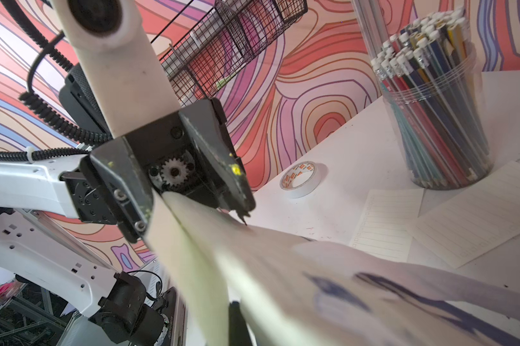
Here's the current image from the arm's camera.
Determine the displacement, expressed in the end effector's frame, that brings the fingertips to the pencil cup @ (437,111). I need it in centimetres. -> Right 23.2 centimetres, up 5.5 centimetres and forward 19.6 centimetres.
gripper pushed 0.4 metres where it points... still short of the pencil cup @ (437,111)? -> No.
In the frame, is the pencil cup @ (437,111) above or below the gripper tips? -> Above.
